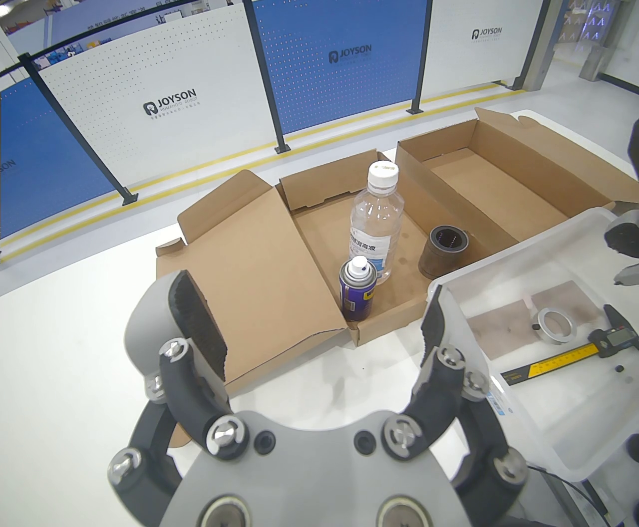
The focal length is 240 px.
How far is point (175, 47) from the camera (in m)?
1.511
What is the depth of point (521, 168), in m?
0.456
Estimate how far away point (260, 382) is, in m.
0.312
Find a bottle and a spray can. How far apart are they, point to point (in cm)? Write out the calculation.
Bottle: at (378, 207), depth ≈ 26.3 cm
Spray can: at (358, 275), depth ≈ 26.5 cm
Gap across the image ≈ 7.8 cm
Depth gap = 26.5 - 26.3 = 0.2 cm
Straight-line distance = √(gap across the image² + depth gap²) = √(7.8² + 0.2²) = 7.8 cm
